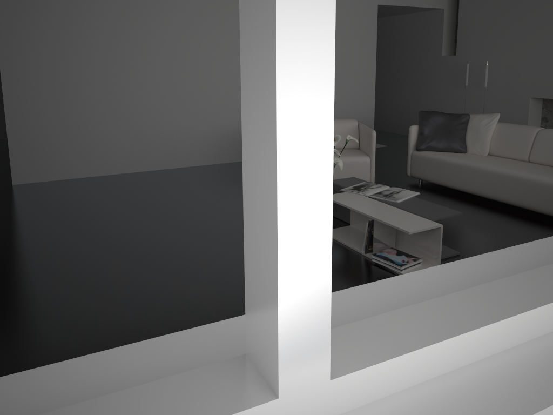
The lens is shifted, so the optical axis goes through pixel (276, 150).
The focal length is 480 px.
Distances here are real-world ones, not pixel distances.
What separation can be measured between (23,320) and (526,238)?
3556 millimetres

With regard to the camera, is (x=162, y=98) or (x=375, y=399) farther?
(x=162, y=98)

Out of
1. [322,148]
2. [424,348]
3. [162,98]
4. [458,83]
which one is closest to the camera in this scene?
[322,148]

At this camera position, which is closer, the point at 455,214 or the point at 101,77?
the point at 455,214

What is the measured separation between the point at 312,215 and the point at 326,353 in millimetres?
201

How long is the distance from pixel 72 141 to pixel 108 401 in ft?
18.4

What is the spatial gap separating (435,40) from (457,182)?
13.5 ft

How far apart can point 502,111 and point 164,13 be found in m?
5.10

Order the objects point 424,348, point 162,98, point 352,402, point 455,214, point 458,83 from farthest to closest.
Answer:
point 458,83 > point 162,98 > point 455,214 > point 424,348 > point 352,402

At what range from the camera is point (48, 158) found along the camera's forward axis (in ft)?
18.6

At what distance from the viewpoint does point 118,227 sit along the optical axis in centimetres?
405

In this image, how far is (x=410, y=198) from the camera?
12.3ft

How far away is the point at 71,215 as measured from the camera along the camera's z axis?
4.40 m

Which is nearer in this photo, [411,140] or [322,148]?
[322,148]

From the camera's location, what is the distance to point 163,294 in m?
2.87

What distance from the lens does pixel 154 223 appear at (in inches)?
163

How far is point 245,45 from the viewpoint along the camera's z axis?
623mm

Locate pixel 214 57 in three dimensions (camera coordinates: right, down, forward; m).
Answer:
(-0.84, -1.25, 6.37)

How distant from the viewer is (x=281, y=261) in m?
0.59

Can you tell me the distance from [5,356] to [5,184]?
12.6 ft

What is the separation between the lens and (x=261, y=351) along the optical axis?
66cm

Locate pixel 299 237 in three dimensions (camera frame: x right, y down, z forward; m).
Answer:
(0.03, 0.11, 0.60)

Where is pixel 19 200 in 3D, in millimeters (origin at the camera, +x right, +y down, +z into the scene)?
(-2639, 517, 4887)
